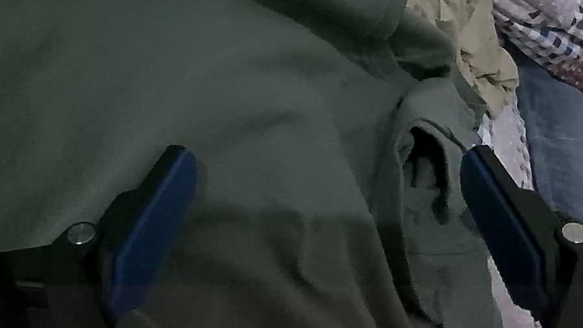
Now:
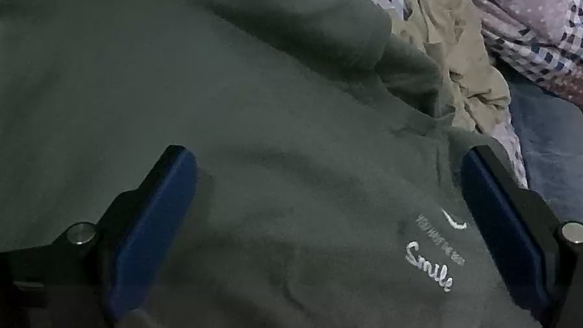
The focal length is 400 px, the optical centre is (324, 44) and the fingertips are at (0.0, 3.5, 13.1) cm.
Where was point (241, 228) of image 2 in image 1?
[246, 200]
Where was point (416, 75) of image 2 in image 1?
[429, 50]
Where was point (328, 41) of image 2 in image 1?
[340, 9]
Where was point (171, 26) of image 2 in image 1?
out of view
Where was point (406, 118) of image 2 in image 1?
[417, 93]
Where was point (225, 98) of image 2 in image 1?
[232, 65]
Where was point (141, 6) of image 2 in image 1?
out of view
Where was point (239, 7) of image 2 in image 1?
out of view
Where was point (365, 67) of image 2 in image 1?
[379, 38]
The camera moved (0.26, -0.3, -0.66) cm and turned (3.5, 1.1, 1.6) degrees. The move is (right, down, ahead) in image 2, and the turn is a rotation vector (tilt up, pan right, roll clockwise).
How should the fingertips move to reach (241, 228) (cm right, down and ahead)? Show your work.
Same point in image 1: (246, 200)
Lens distortion: too large to triangulate
Depth by eye ≈ 14.3 cm
Right of the camera ≈ -3.3 cm
Down from the camera ≈ 7.2 cm
From the fingertips = (right, down, depth) − fingertips = (-3.3, 7.2, 14.3) − (0.0, 3.5, 13.1) = (-3.3, 3.7, 1.2) cm
Is that point where the fingertips would close? no
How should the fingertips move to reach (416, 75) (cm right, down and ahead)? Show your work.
Same point in image 1: (429, 50)
Lens distortion: small
Without the rotation = (429, 50) rotated by (-3.5, -1.1, -1.6) degrees = (422, 72)
Shift in x = 422 − 416 = 6 px, too small to triangulate
Depth by eye ≈ 30.4 cm
Right of the camera = (x − centre x) × depth / focal length = (416 − 324) × 30.4 / 400 = 7.0 cm
Down from the camera = (y − centre y) × depth / focal length = (75 − 44) × 30.4 / 400 = 2.4 cm
From the fingertips = (right, down, depth) − fingertips = (7.0, 2.4, 30.4) − (0.0, 3.5, 13.1) = (7.0, -1.1, 17.3) cm
Is that point where the fingertips would close? no
